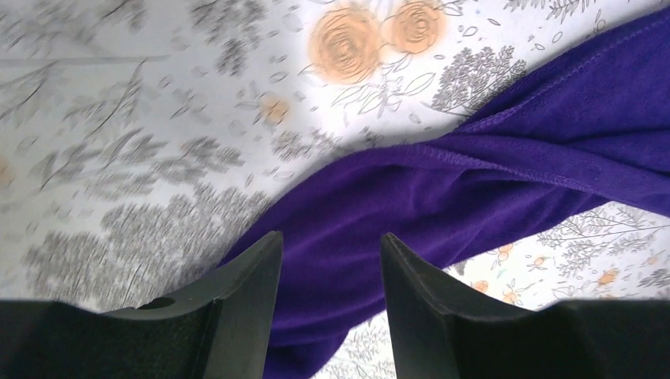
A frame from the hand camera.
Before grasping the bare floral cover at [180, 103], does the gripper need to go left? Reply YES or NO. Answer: YES
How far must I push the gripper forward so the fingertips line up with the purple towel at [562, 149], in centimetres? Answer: 8.4 cm more.
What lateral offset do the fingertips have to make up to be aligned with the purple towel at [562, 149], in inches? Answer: Approximately 6.0 in to the right.
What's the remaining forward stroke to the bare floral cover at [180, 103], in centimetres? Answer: Approximately 6.8 cm.
